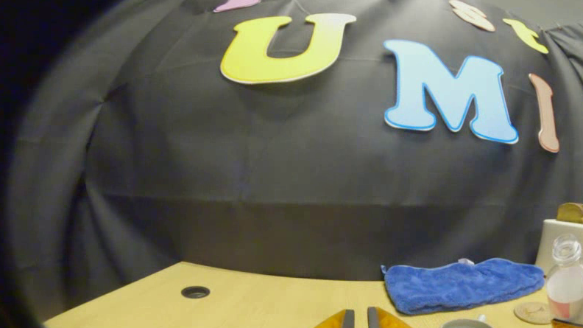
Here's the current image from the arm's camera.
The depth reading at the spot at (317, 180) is 487 mm.
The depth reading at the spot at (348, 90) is 527 mm.
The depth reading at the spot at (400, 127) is 482 mm.
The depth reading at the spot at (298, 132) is 516 mm.
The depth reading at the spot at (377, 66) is 531 mm.
